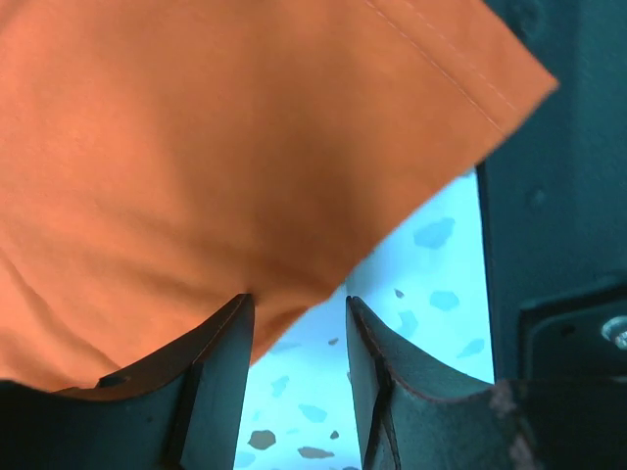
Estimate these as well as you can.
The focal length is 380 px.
depth of the orange cloth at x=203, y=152
Give it in inches. Number only.
Answer: 4.7
Quick one: is the orange cloth leftward of the tool tip? Write 1 for yes and 0 for no.
Answer: 1
